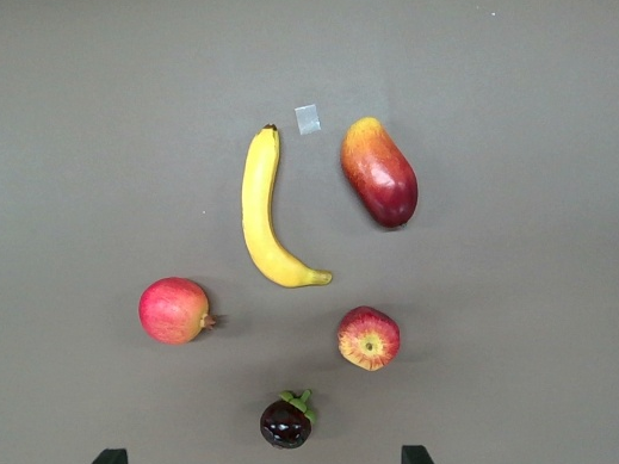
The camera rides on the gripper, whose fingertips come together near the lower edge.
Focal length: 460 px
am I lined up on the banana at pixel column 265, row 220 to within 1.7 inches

nope

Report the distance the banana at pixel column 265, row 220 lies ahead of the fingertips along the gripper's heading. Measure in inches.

14.7 inches

